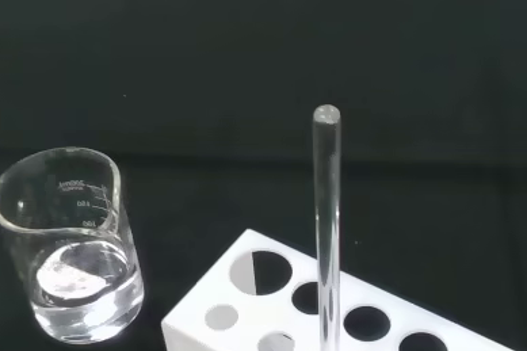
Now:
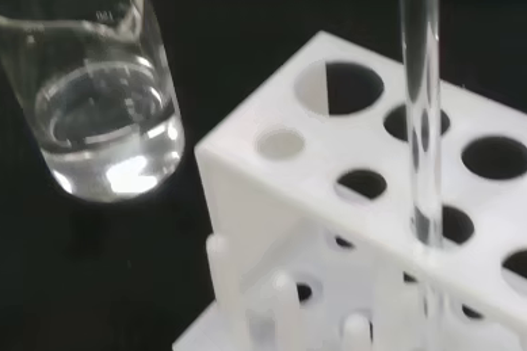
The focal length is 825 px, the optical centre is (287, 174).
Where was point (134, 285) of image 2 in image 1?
out of view
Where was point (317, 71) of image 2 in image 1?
[246, 258]
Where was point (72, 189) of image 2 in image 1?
[55, 334]
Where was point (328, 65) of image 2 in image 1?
[254, 253]
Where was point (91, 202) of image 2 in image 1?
[70, 344]
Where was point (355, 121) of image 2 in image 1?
[273, 297]
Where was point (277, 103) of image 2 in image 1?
[217, 286]
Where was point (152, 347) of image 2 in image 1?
out of view
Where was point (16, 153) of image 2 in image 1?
[10, 306]
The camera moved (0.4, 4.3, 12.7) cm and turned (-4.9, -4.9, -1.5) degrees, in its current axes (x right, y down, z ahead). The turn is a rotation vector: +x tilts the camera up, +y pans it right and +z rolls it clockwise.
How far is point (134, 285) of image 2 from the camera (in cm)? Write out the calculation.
Same point in image 1: out of view, so can't triangulate
Depth ~ 34.1 cm
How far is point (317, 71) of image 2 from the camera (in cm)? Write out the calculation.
Same point in image 1: (246, 258)
Lens distortion: small
With the camera's turn undone = (246, 258) rotated by (4.9, 4.9, 1.5) degrees = (315, 187)
Parallax in y = 187 - 71 = 116 px
Pixels from centre = 187 - 174 = 13 px
Depth = (focal length * move down - pixels from centre * move ahead) / parallax = (825 * 4.3 - 13 * 12.7) / 116 = (3547.5 - 165.1) / 116 = 3382.4 / 116 = 29.2 cm
